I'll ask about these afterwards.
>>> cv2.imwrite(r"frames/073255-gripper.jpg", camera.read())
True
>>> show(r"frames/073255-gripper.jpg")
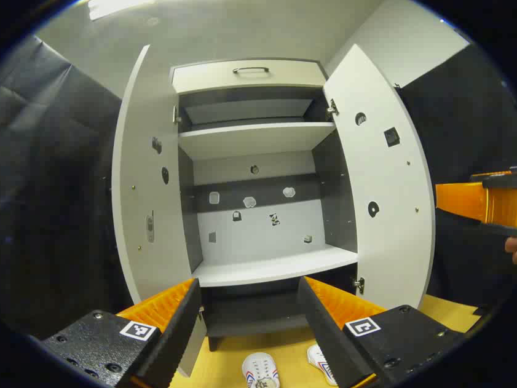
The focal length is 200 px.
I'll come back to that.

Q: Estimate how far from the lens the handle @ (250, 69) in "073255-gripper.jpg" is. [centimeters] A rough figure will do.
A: Estimated at 48 centimetres.
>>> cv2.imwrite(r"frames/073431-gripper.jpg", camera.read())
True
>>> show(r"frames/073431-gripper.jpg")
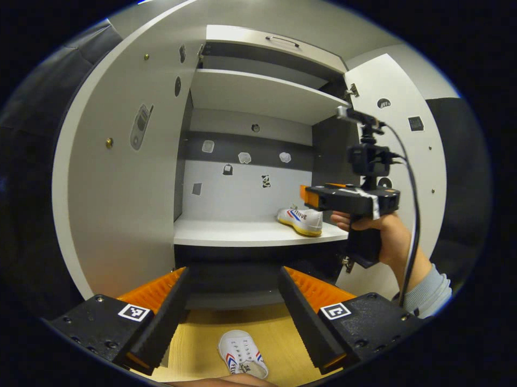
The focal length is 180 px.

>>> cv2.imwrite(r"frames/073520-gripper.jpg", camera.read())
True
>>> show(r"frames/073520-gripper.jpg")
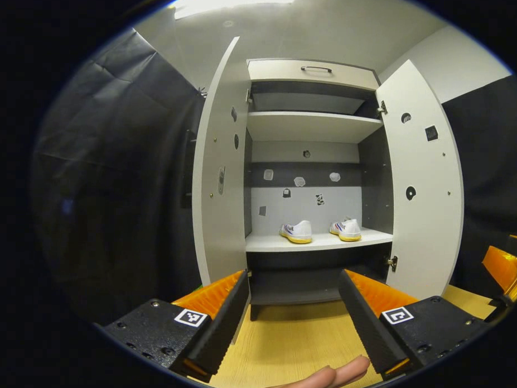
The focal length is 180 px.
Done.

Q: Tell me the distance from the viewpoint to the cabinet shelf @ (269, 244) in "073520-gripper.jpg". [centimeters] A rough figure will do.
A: The depth is 49 centimetres.
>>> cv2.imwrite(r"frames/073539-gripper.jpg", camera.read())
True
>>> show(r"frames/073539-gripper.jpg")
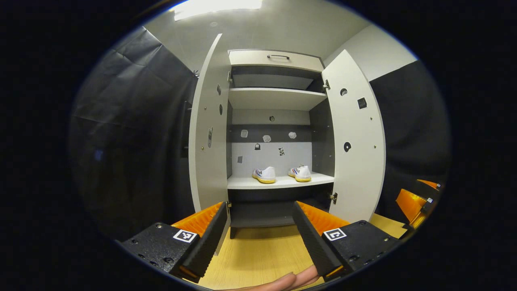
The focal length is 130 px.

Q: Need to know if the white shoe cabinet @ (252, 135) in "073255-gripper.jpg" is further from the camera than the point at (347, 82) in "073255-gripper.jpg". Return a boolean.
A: True
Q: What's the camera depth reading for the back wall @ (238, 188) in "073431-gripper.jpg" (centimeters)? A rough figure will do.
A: The back wall @ (238, 188) in "073431-gripper.jpg" sits about 57 centimetres away.
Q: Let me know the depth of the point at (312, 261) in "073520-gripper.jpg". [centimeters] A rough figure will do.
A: 66 centimetres from the camera.
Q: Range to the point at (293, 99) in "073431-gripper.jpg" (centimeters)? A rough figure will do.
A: I'd say 44 centimetres.
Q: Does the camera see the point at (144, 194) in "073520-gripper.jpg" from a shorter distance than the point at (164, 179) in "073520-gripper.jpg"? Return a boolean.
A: True
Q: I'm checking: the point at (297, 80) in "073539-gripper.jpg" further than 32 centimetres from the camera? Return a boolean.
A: True
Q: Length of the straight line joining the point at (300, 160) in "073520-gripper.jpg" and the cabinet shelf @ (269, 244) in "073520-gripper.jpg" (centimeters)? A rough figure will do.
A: Best guess: 41 centimetres.
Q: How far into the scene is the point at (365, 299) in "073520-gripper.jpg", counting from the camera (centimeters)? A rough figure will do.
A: 8 centimetres from the camera.
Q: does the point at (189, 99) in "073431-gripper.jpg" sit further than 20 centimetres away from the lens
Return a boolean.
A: True
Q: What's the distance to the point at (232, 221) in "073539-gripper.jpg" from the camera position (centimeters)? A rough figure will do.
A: Maybe 44 centimetres.
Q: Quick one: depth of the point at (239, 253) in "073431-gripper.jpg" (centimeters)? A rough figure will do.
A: Its depth is about 57 centimetres.
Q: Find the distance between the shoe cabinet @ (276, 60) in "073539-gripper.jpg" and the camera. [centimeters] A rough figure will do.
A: Close to 48 centimetres.
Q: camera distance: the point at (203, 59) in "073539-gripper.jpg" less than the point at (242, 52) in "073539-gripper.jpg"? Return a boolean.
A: False
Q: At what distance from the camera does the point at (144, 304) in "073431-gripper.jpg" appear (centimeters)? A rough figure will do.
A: That's 7 centimetres.
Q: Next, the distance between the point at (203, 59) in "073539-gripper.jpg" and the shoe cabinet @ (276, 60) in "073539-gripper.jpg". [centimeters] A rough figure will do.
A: Best guess: 104 centimetres.
